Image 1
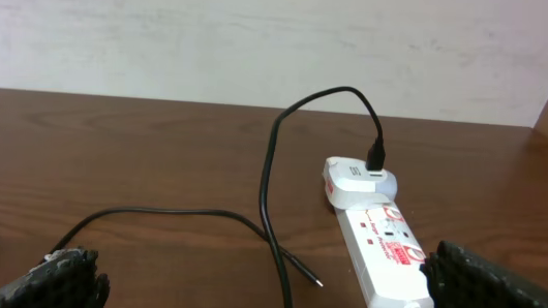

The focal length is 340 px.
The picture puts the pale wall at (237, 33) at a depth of 53.9 cm.
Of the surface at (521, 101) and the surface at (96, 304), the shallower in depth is the surface at (96, 304).
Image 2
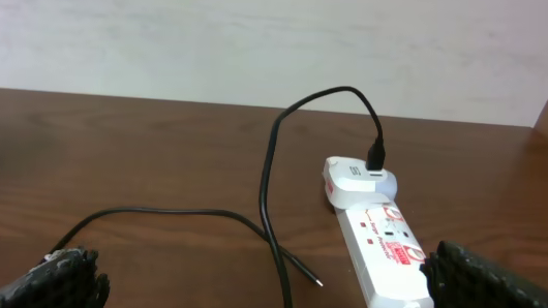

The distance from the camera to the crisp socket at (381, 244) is 30.5 cm.
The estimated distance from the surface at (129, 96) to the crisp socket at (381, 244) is 48.2 cm.
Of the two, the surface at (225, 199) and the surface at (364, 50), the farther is the surface at (364, 50).
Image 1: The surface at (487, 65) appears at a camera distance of 60.5 cm.
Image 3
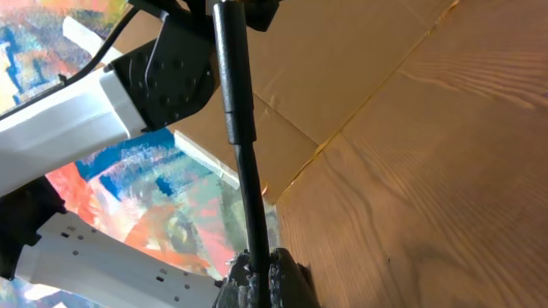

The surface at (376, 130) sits 70.1 cm from the camera.
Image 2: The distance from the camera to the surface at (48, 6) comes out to 49.9 cm.
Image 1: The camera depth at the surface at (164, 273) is 28.0 cm.
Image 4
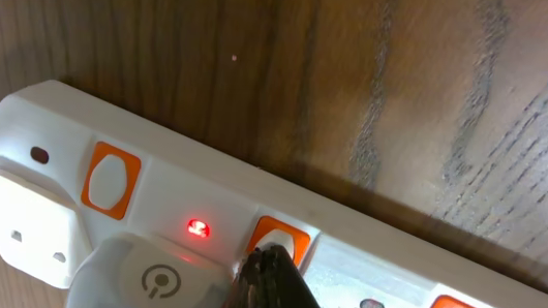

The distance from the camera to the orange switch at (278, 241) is 9.9 cm.
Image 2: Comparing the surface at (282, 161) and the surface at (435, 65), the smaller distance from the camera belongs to the surface at (282, 161).
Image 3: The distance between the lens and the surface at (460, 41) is 65.4 cm.
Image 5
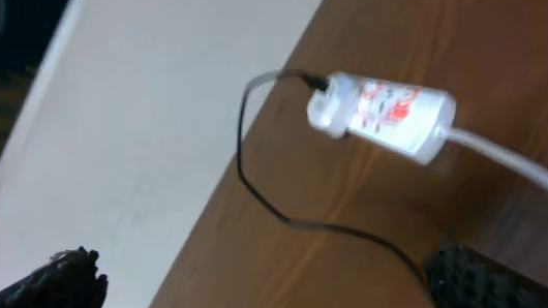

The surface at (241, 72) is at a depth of 63.0 cm.
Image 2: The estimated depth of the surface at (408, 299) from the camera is 26.2 cm.
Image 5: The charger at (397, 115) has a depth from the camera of 32.8 cm.
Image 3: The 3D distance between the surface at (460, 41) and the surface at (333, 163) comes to 34.4 cm.
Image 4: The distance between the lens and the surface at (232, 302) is 6.7 cm.
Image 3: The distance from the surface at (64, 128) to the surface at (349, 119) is 70.8 cm.
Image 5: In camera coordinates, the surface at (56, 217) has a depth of 58.8 cm.
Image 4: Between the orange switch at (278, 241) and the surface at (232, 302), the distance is 3.4 cm.
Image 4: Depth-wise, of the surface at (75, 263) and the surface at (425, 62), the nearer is the surface at (425, 62).
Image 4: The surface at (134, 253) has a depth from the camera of 8.5 cm.
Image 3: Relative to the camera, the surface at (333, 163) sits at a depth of 77.5 cm.
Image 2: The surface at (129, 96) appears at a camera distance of 57.9 cm.
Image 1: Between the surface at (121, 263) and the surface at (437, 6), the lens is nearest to the surface at (121, 263).
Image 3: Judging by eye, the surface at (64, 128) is 24.4 cm from the camera.
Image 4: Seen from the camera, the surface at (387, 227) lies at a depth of 10.9 cm.
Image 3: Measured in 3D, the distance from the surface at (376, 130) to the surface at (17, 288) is 114.3 cm.
